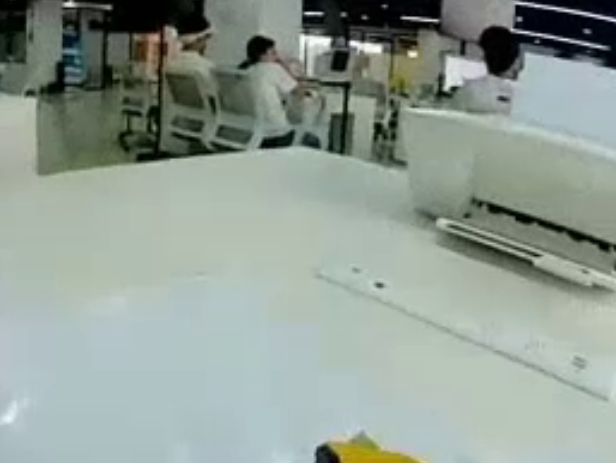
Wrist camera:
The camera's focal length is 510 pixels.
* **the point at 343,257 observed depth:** 50.8 centimeters
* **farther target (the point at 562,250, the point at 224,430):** the point at 562,250
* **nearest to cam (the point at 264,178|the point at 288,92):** the point at 264,178
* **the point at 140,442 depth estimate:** 21.9 centimeters
